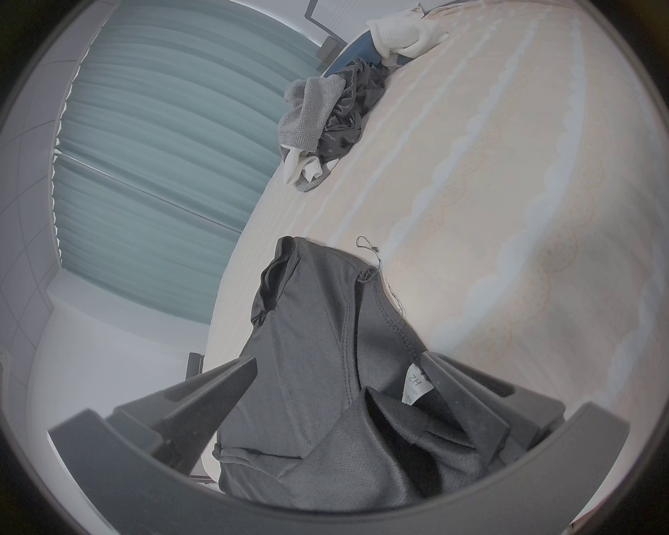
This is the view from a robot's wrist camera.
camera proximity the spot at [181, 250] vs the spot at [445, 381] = spot at [445, 381]
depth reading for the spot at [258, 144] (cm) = 119.8
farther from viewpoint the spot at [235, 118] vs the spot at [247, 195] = spot at [247, 195]
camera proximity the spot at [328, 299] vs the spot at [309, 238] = spot at [328, 299]
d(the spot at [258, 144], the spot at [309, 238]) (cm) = 144.2
